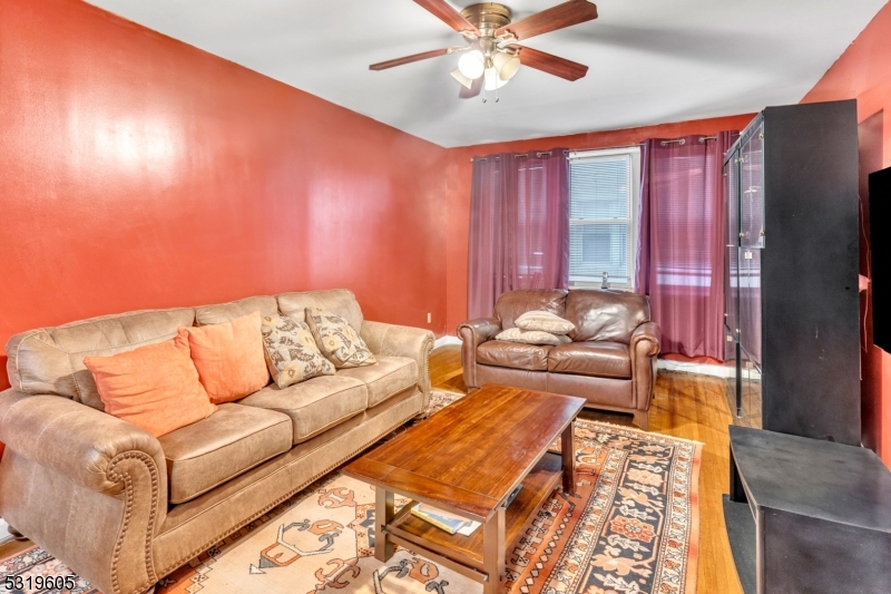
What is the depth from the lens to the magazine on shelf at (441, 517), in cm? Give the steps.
Opposite edges: (410, 509), (475, 530)
Actual size across the line of sight ≈ 26.0 cm
Apparent size = √((475 - 410)² + (530 - 509)²) = 68 px
Focal length ≈ 450 px
Depth = focal length · actual size / apparent size = 450 · 26.0 / 68 = 172.1 cm
